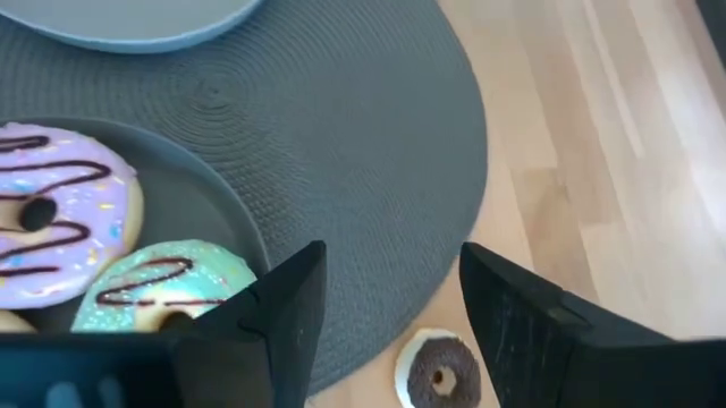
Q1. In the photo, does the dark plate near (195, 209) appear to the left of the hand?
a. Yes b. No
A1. a. Yes

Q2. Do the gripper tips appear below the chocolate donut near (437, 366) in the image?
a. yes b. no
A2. b. no

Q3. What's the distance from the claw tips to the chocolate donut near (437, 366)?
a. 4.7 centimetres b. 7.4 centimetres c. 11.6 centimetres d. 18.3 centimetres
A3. c. 11.6 centimetres

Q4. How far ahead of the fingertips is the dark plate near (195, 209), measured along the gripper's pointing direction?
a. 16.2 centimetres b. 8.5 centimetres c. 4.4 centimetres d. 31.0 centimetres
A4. b. 8.5 centimetres

